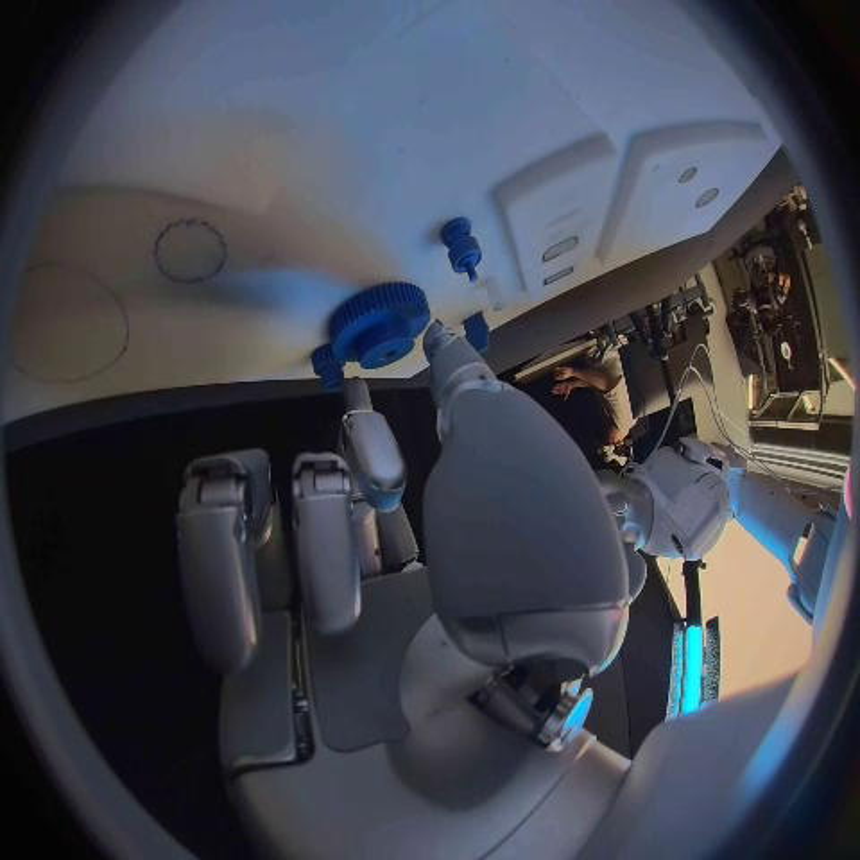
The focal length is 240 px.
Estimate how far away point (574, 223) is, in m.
0.09
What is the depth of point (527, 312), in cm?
23.5
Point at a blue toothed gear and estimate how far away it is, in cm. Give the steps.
Position in the image: (377, 326)
Endpoints: (332, 342), (429, 309)
Size in pixels = sqrt((429 - 332)^2 + (342 - 309)^2) = 102 px
True size ≈ 5.5 cm
Depth = focal length * true size / size in pixels = 240 * 5.5 / 102 = 12.9 cm
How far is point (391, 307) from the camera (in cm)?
11.3
